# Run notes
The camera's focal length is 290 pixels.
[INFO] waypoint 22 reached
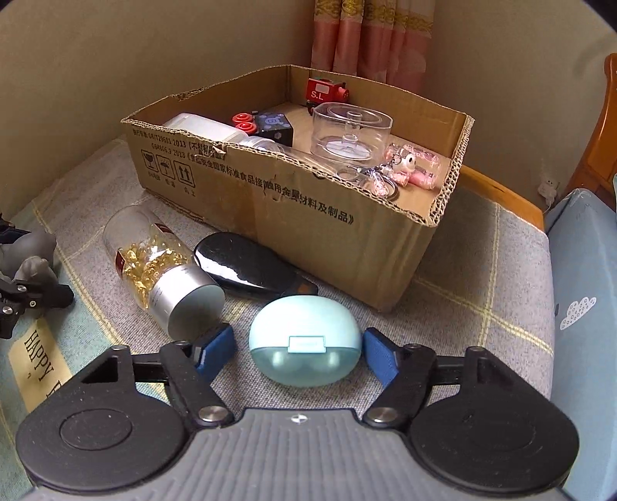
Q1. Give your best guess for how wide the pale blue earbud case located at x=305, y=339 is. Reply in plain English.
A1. Something like 58 mm.

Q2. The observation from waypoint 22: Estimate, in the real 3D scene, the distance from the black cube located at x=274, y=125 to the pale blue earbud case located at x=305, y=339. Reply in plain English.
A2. approx 187 mm

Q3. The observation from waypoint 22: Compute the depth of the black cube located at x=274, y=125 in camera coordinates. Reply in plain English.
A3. 232 mm from the camera.

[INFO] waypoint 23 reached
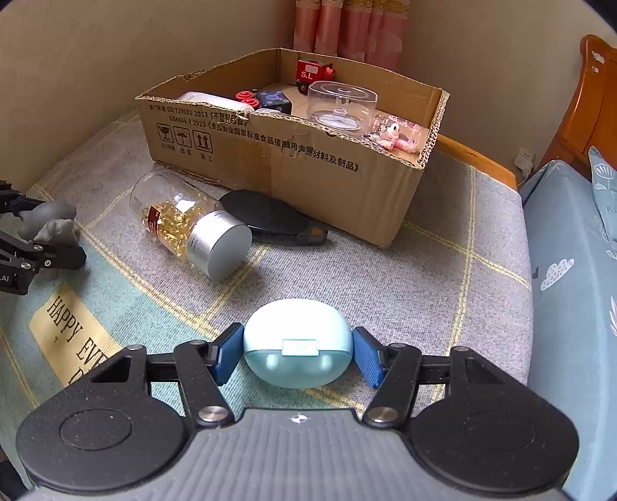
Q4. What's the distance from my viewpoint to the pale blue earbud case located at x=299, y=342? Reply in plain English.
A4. The depth is 120 mm.

